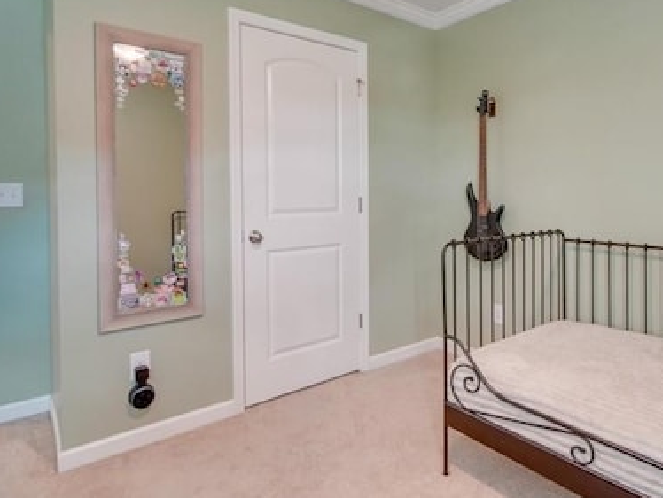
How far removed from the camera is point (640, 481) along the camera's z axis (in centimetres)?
120

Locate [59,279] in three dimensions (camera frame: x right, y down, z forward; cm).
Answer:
(-110, 10, 205)

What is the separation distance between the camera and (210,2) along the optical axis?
221cm

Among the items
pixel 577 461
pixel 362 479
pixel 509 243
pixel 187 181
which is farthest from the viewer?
pixel 509 243

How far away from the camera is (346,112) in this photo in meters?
2.71

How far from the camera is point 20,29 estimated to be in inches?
95.6

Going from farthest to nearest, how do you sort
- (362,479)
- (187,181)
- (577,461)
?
(187,181) → (362,479) → (577,461)

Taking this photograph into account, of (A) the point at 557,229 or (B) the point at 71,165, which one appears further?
(A) the point at 557,229

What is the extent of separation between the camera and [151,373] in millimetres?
2282

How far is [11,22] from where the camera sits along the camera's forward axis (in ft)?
7.90

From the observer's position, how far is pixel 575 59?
218 cm

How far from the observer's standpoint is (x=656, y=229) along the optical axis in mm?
1956

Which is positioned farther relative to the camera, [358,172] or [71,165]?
[358,172]

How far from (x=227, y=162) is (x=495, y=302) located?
1.86 meters

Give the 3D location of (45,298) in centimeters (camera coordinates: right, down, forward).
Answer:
(-150, 24, 267)

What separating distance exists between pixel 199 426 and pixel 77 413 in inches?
21.1

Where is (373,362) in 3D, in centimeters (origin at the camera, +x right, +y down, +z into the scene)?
(31, 73, 302)

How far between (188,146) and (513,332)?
7.18ft

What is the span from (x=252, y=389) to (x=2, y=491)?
1.02 meters

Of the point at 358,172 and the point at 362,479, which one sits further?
the point at 358,172

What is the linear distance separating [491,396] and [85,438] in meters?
1.73

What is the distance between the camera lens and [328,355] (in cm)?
284

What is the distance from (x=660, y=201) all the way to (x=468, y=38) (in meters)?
1.64
